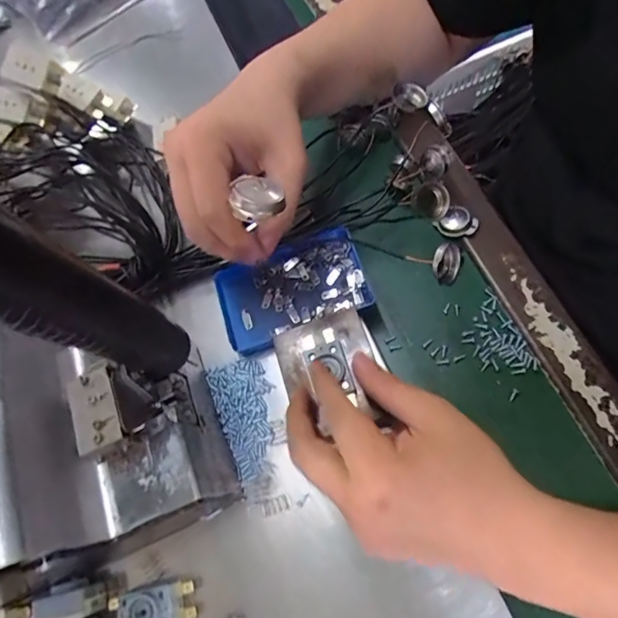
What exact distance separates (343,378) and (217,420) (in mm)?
105

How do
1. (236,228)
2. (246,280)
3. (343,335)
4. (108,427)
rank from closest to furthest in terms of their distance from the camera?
(108,427), (236,228), (343,335), (246,280)

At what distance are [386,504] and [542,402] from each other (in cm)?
16.8

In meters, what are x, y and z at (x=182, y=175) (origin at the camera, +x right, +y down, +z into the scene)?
(-0.073, -0.077, 0.260)

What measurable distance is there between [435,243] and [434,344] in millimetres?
90

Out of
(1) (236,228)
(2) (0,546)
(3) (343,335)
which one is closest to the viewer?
(2) (0,546)

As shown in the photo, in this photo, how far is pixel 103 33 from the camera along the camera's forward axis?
527mm

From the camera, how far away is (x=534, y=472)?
0.313 m

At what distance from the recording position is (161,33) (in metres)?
0.533

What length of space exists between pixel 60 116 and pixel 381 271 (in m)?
0.324

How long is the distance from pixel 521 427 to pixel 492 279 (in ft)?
0.376

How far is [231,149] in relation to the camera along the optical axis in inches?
10.05

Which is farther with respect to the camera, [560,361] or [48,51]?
[48,51]

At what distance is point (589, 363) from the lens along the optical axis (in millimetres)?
321

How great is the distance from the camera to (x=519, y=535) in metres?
0.213

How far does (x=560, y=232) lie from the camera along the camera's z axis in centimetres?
35.5

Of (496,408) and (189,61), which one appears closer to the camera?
(496,408)

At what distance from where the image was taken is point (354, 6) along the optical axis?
0.371m

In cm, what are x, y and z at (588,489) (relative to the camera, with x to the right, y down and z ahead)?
(18.7, 12.1, 30.0)

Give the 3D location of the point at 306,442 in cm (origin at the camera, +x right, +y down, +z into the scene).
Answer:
(-0.1, 7.5, 25.2)

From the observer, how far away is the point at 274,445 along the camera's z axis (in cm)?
32.3

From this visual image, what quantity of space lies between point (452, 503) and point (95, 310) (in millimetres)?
186

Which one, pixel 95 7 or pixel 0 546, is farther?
pixel 95 7
